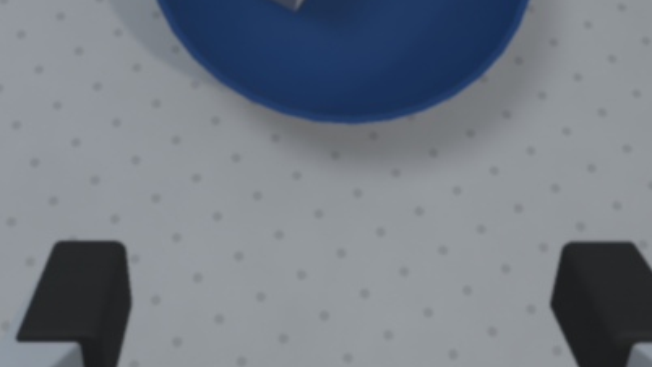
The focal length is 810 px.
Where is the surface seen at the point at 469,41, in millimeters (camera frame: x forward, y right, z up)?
(331, 58, 57)

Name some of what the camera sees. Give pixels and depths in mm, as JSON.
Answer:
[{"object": "bowl", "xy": [364, 12], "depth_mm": 345}]

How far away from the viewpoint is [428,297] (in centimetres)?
31.8

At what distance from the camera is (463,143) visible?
33.7 cm

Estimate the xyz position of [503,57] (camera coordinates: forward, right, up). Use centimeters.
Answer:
(35.0, 7.5, 5.4)

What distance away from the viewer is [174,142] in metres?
0.33

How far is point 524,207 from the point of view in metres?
0.33

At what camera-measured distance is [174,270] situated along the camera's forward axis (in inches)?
12.22

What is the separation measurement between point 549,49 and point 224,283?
171 millimetres

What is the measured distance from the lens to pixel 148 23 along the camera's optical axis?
13.31 inches

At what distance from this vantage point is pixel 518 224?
0.33 metres

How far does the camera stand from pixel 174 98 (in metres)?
0.33

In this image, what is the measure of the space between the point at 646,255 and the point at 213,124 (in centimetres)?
18.1

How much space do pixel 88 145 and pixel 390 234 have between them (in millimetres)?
127

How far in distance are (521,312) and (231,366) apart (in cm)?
11.4
